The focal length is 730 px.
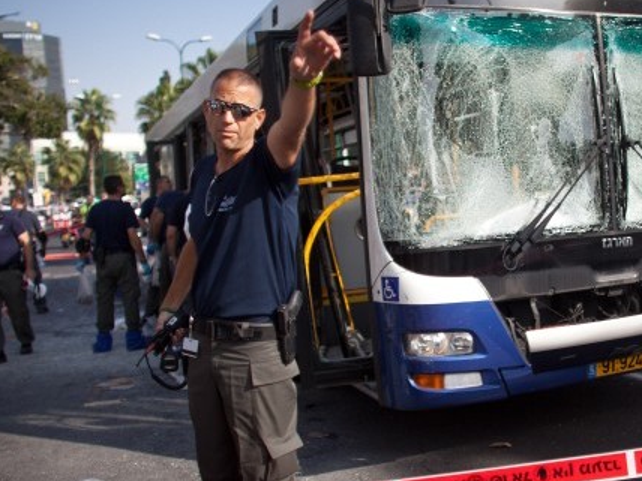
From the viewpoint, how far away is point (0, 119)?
109 feet

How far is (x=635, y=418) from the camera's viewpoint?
4.79 meters

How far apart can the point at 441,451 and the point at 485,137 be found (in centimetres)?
195

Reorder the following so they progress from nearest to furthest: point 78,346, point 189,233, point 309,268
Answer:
point 189,233, point 309,268, point 78,346

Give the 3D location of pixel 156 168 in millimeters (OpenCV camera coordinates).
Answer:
(-2843, -1249, 12752)

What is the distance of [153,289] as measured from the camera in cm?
952

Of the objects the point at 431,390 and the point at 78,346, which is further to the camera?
the point at 78,346

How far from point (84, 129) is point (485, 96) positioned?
7359 centimetres

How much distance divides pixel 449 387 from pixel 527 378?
0.46 metres

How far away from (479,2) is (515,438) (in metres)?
2.68

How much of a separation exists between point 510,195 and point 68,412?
4183 millimetres

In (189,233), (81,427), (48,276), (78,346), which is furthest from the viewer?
(48,276)

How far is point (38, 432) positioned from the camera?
18.8 ft

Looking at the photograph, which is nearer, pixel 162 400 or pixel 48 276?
pixel 162 400

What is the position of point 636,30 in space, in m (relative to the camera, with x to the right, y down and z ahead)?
(1.87, -1.24, 4.26)

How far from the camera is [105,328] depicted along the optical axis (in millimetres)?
8778

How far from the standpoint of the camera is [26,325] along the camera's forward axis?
8822 mm

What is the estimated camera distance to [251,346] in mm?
2708

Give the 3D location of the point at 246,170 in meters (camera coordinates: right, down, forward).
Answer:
(-0.27, -0.26, 2.66)

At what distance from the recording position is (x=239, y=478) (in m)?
2.92

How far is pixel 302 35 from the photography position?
2.25m

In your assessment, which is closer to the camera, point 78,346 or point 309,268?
point 309,268

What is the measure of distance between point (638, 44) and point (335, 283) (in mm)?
2320
